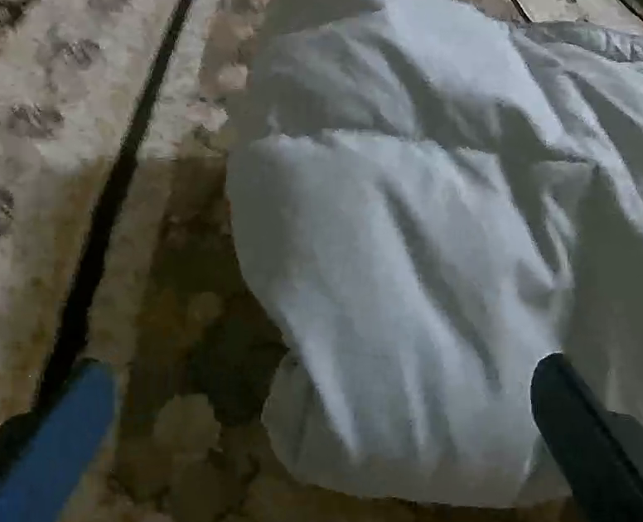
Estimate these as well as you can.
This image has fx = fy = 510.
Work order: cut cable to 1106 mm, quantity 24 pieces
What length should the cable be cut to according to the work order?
1106 mm
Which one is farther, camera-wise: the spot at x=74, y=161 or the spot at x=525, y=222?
the spot at x=74, y=161
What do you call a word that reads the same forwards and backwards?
A word that reads the same in both directions is called a palindrome.
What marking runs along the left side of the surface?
A dark, straight stripe runs diagonally along the left side.
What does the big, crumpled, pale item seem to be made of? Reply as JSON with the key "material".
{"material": "fabric"}
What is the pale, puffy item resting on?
It is resting on a brownish surface with a blotchy pattern.
